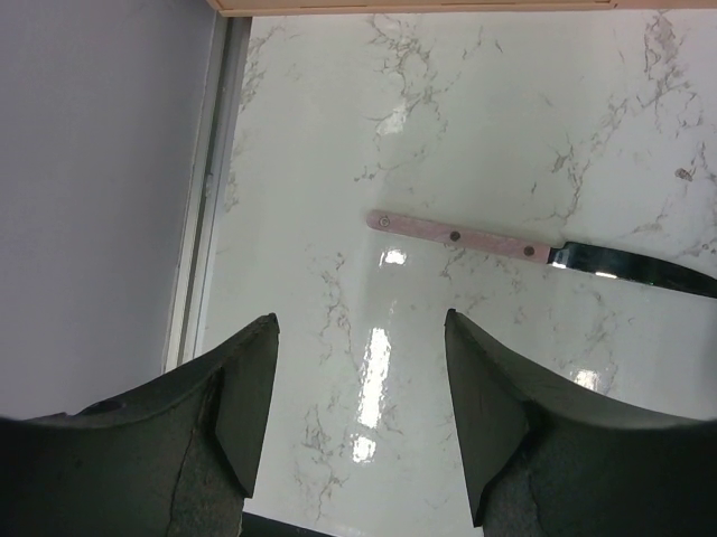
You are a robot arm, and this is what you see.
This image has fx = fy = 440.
Would you say the pink-handled knife @ x=464, y=237 is left or right of the gripper? Reply in plain English. Looks like right.
After going 7in forward, am I still short of the pink-handled knife @ x=464, y=237? Nope.
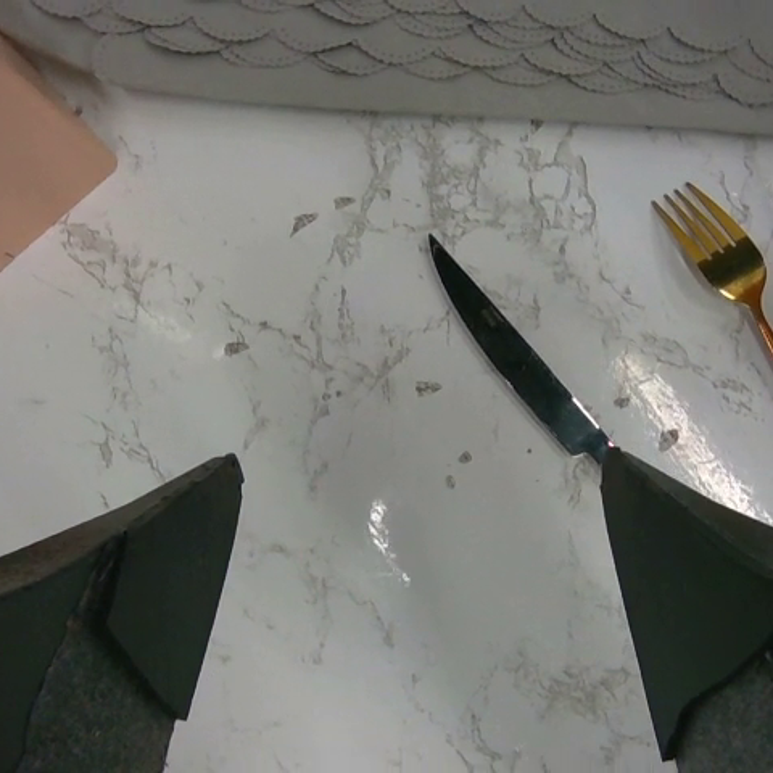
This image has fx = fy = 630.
Would you say the knife is left or right of the gripper? Reply in plain English. Looks like right.
After going 8in forward, am I still short of the knife? Nope.
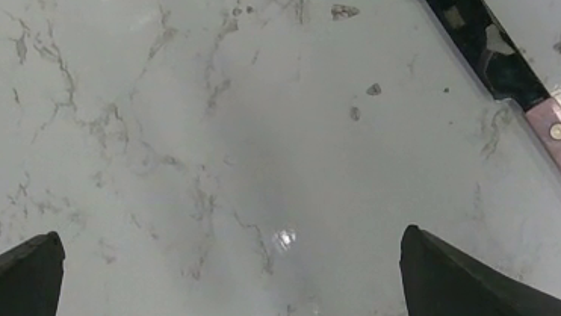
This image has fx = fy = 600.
Would you say the knife @ x=499, y=62 is left or right of the gripper? Reply in plain English. Looks like right.
After going 3in forward, am I still short of the knife @ x=499, y=62? Yep.
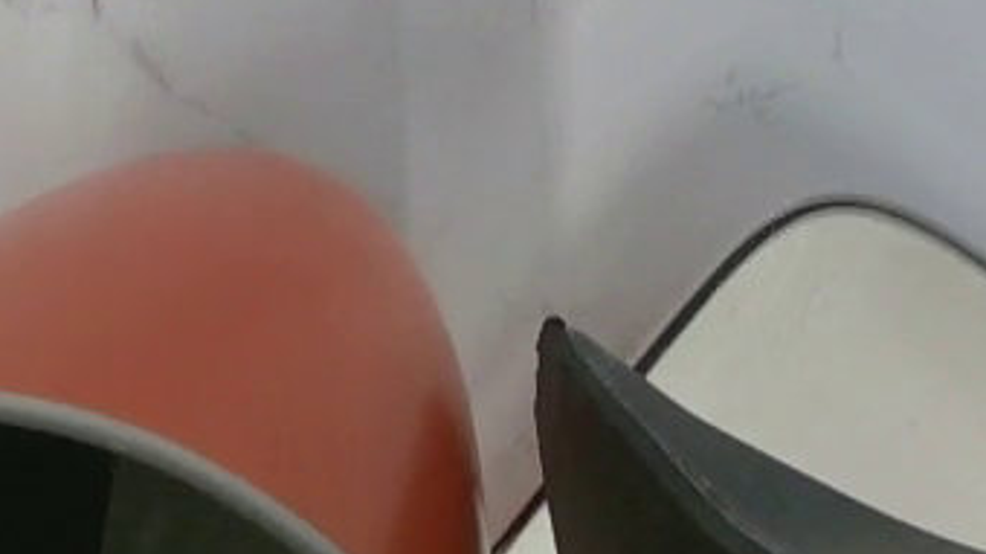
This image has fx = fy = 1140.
Would you say the white rounded-corner plate @ x=897, y=369 is left or right of the gripper? Reply in plain English. Looks like right.
After going 2.1in forward, am I still short of the white rounded-corner plate @ x=897, y=369? Nope.
